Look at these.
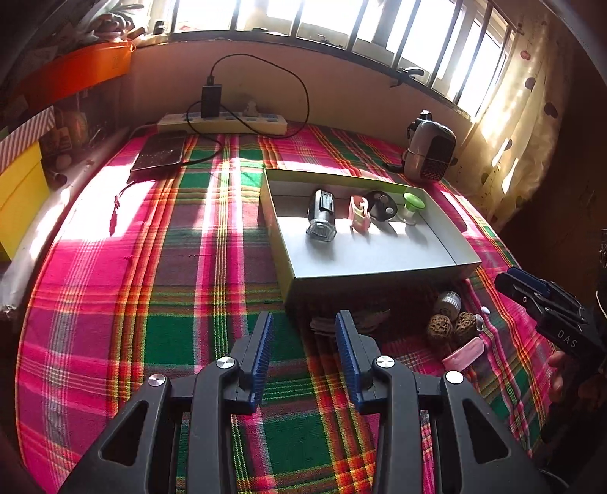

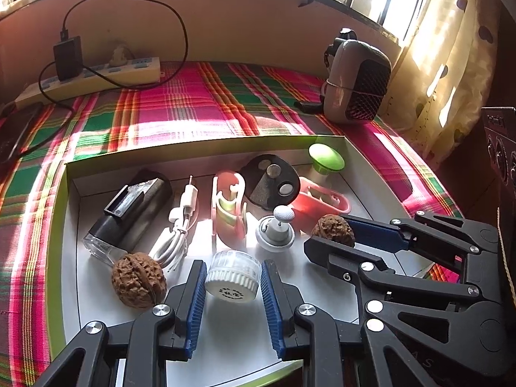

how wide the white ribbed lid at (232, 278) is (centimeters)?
about 2.6 cm
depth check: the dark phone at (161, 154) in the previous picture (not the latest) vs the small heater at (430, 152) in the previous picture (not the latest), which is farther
the small heater
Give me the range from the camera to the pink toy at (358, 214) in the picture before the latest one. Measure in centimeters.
about 25.7 cm
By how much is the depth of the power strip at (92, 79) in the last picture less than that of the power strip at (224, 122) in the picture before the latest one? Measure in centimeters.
11.8 cm
